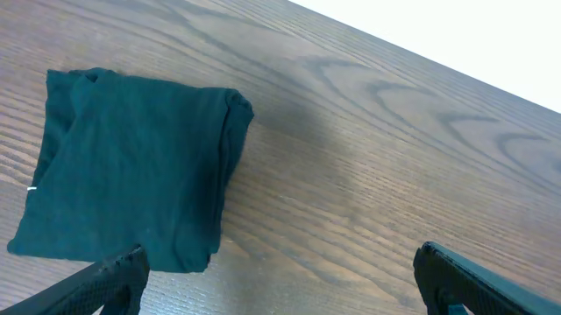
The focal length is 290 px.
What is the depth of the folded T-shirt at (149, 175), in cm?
26.1
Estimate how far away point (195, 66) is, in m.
0.336
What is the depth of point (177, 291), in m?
0.250
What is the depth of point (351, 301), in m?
0.281
